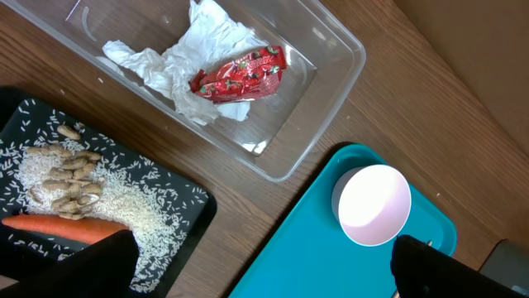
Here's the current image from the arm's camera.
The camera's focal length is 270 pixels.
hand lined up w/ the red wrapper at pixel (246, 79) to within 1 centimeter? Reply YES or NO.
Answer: NO
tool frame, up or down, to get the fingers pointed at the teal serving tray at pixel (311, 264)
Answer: down
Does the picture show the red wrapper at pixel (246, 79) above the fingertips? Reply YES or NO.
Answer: YES
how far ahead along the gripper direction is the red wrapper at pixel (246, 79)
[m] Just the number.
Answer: 0.243
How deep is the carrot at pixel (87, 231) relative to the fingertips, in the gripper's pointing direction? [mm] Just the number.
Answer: 174
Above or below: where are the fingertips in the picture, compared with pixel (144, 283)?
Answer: above
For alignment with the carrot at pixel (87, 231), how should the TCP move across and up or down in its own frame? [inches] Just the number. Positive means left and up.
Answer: [8.5, -6.2]
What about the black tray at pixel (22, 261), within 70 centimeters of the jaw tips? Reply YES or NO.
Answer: YES
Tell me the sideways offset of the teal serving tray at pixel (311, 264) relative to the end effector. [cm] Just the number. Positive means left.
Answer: -7.2
